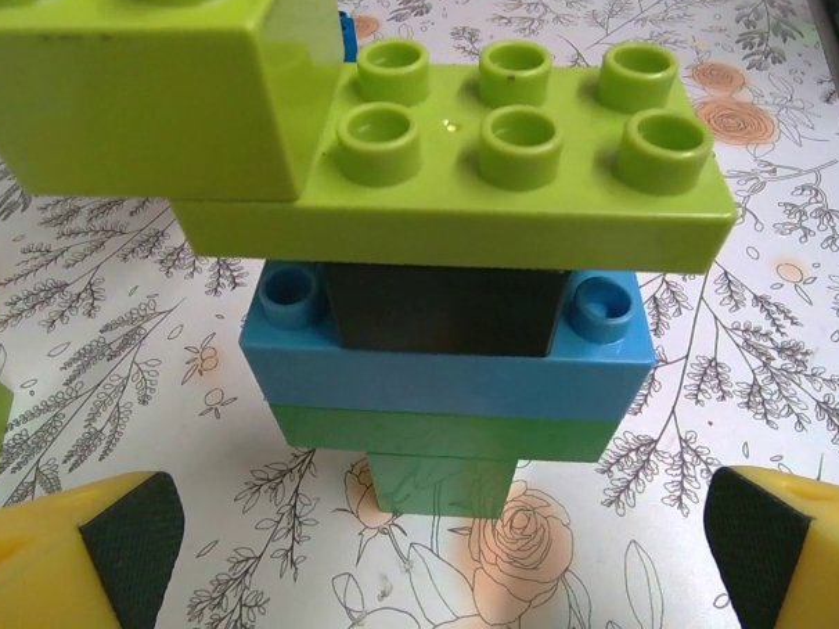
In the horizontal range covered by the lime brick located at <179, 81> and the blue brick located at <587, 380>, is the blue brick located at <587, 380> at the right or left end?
right
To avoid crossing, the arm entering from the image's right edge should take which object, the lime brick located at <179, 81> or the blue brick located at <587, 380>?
the blue brick
